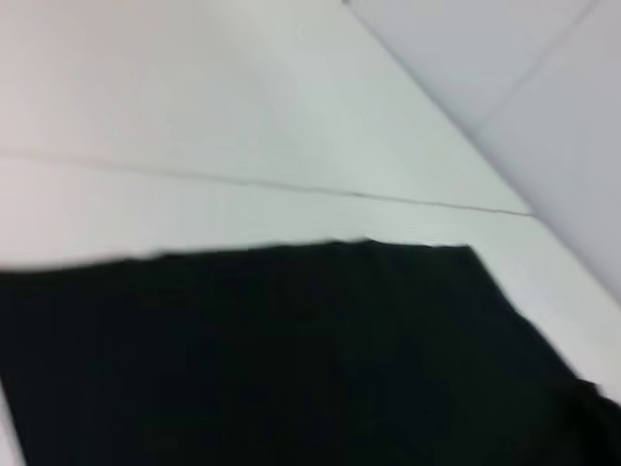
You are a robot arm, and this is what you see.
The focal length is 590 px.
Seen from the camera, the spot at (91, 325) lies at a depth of 29 centimeters.
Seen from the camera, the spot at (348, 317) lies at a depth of 43 centimeters.
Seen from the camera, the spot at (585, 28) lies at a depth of 93 centimeters.
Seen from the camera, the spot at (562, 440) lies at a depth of 49 centimeters.
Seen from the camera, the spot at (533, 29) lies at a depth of 98 centimeters.
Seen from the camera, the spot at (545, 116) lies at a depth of 98 centimeters.
